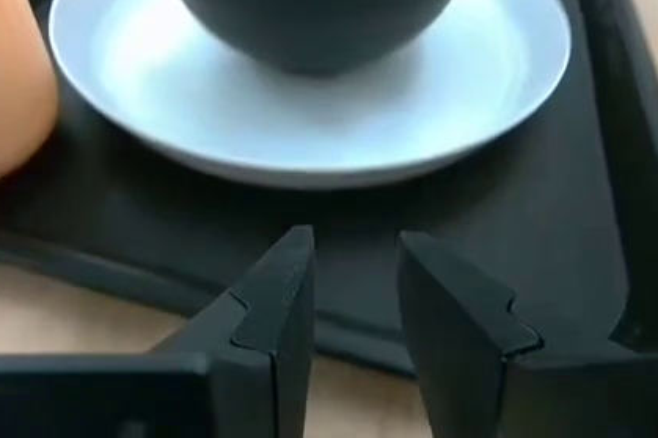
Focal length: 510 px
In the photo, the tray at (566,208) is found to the right of the gripper.
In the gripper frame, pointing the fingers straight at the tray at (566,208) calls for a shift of 0.09 meters to the right and 0.03 meters down.
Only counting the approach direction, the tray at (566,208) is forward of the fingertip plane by 0.08 meters.
